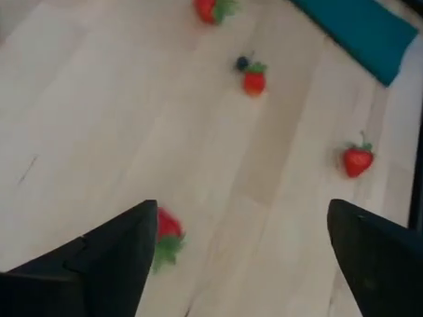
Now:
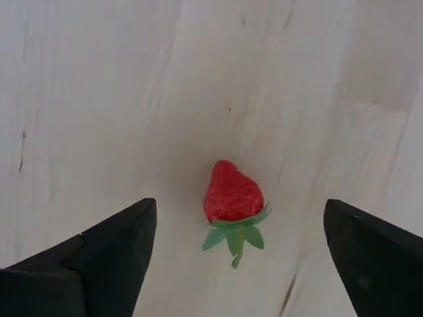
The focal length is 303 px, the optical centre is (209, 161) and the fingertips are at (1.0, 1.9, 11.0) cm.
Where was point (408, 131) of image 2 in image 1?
[269, 220]
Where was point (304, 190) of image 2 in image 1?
[204, 247]
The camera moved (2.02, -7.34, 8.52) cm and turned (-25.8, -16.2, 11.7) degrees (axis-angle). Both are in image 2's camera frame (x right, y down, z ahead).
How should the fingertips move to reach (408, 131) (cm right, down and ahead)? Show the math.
Match in image 1: (269, 220)
Lens distortion: small
Corrected for the turn = (269, 220) rotated by (25.8, 16.2, -11.7) degrees = (367, 54)
Disparity in y = 54 - 131 = -77 px
Pixels from centre = 54 - 161 = -107 px
Depth = (focal length * move down - pixels from centre * move ahead) / disparity = (303 * (-7.34) - (-107) * 8.52) / (-77) = (-2224.02 - (-911.64)) / (-77) = -1312.38 / (-77) = 17.0 cm
Right of the camera = (x - centre x) * depth / focal length = (408 - 209) * 17.0 / 303 = 11.2 cm
Down from the camera = (y - centre y) * depth / focal length = (131 - 161) * 17.0 / 303 = -1.7 cm
Offset = (right, down, depth) - fingertips = (11.2, -1.7, 17.0) - (1.0, 1.9, 11.0) = (10.2, -3.6, 6.0) cm
If I closed now, would that point be between the fingertips? no
